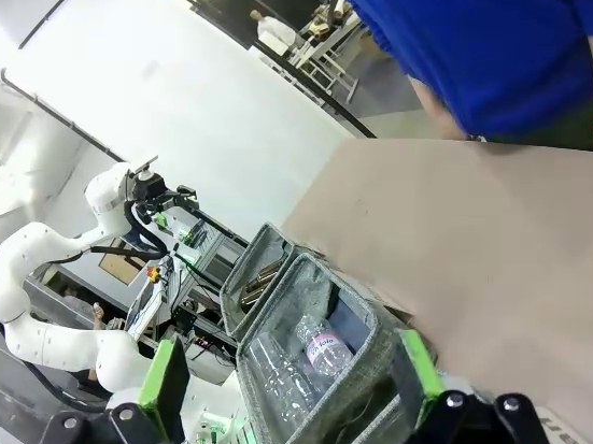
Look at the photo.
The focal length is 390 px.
Operator: What depth would a depth sensor at the camera report for the surface at (269, 435)? Round it.
Robot: 45 cm
Operator: Given 30 cm, is the surface at (546, 131) nearer the camera than that?
Robot: No
Operator: need distance the surface at (88, 4) to the surface at (106, 55)
Round it.
Robot: 32 cm
Operator: How far does the camera sit from the surface at (96, 354)? Round it.
Robot: 81 cm
Operator: Find which of the surface at (346, 341) and the surface at (106, 55) lies farther from the camera.
Robot: The surface at (106, 55)
Operator: Need to know how much deeper the surface at (88, 4) is than the surface at (305, 325). Round it.
Robot: 100 cm
Operator: What's the spatial distance between the surface at (305, 325) and the surface at (546, 131)? Round it.
Robot: 46 cm
